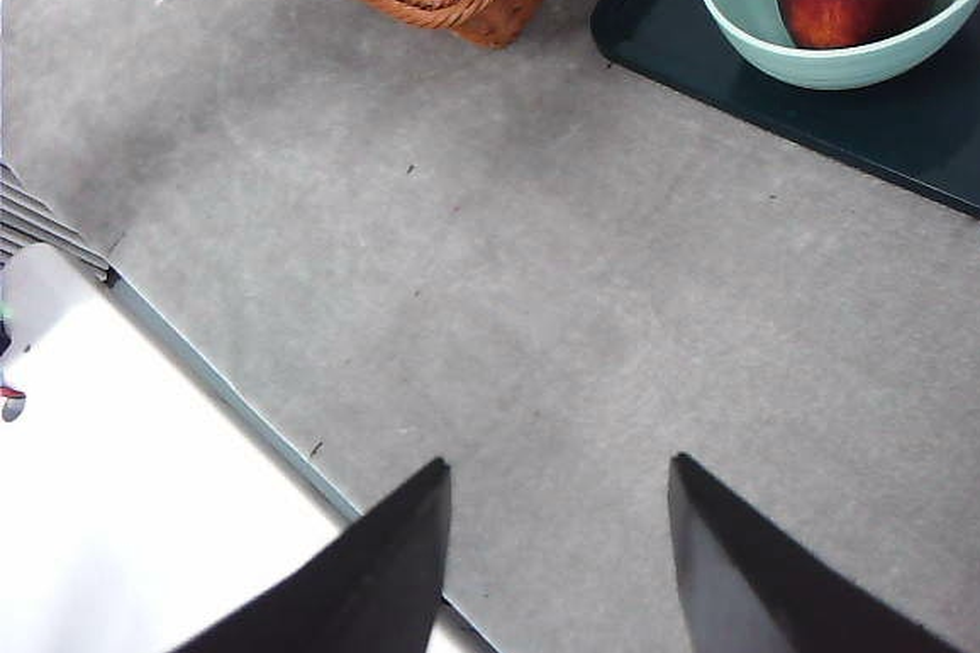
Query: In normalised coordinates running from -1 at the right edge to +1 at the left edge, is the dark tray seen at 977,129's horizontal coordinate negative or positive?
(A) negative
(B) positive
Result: (A)
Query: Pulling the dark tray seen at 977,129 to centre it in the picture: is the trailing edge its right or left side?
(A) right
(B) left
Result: (A)
